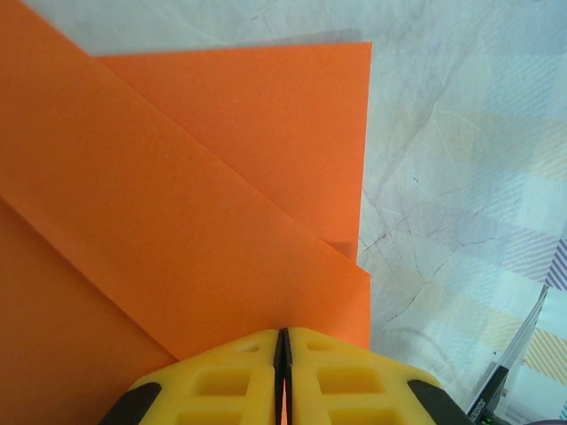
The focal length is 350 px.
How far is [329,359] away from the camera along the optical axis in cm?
7.1

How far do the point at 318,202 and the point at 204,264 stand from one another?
3.3 centimetres

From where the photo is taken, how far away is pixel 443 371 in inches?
9.33

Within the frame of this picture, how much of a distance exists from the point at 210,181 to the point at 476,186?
15.1 cm

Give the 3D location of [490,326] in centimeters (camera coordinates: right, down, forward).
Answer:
(18.9, 10.0, 30.7)

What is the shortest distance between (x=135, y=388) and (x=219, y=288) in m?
0.023

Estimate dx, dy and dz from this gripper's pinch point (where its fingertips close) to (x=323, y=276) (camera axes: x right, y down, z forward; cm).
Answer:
(1.2, -1.8, 0.2)

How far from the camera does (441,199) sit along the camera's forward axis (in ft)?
0.470

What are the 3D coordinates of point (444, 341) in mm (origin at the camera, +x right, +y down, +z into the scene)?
(102, 79, 213)

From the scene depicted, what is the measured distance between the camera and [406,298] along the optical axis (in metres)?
0.149

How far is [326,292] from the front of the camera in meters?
0.098

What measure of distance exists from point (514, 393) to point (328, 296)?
0.774 m

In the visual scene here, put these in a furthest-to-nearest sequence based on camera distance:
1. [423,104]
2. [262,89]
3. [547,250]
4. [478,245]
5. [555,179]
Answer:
1. [547,250]
2. [555,179]
3. [478,245]
4. [423,104]
5. [262,89]

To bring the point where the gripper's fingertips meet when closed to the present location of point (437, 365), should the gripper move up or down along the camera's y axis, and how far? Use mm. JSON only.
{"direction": "down", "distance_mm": 61}

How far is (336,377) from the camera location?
70 millimetres

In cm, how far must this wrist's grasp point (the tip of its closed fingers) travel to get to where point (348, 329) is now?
2.9

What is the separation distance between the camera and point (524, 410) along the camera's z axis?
0.646 meters

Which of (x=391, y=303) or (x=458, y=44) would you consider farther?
(x=391, y=303)

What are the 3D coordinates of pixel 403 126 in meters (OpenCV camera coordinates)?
(0.038, -0.027, 0.105)

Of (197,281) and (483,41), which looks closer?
(197,281)

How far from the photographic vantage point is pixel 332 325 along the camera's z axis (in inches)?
4.11

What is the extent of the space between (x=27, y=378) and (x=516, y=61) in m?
0.203

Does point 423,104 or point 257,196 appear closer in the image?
point 257,196

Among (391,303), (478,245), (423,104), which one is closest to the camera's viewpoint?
(423,104)

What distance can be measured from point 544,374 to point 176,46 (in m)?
0.811

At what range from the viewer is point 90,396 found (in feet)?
0.200

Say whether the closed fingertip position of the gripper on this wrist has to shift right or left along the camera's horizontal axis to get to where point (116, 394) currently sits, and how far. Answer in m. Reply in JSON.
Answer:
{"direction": "left", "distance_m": 0.031}
